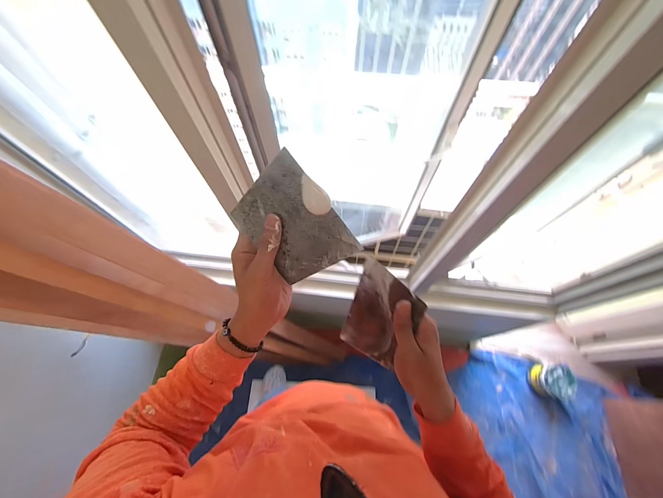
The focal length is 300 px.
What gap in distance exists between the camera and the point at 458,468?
0.353 metres

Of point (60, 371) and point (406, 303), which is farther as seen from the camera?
point (60, 371)

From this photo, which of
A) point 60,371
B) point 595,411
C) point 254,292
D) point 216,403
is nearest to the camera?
point 254,292

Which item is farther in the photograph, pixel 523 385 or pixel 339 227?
pixel 523 385

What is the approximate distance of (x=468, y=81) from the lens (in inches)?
24.75

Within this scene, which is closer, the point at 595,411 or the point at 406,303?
the point at 406,303

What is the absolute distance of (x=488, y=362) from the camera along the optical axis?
6.290 ft

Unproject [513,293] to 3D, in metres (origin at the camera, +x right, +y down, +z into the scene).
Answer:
(0.713, 0.175, 1.170)

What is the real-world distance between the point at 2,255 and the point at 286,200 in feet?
2.033

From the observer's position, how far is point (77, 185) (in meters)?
0.871

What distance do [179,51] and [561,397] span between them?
89.04 inches

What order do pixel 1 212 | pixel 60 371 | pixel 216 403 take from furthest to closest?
1. pixel 60 371
2. pixel 1 212
3. pixel 216 403

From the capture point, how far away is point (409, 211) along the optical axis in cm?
113.1

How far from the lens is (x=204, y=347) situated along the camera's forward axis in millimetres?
376

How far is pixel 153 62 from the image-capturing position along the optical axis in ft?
1.304

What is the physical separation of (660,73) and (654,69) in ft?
0.079

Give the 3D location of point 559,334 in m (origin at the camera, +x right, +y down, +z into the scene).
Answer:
(1.484, 0.553, 1.942)

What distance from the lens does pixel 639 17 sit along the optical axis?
297 millimetres

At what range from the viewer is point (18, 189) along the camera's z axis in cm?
54.8

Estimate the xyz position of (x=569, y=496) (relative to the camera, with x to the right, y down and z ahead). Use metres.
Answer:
(1.278, 1.330, 1.602)

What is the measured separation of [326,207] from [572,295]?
1.181 m

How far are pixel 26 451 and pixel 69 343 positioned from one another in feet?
0.899

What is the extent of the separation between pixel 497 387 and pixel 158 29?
2230 millimetres
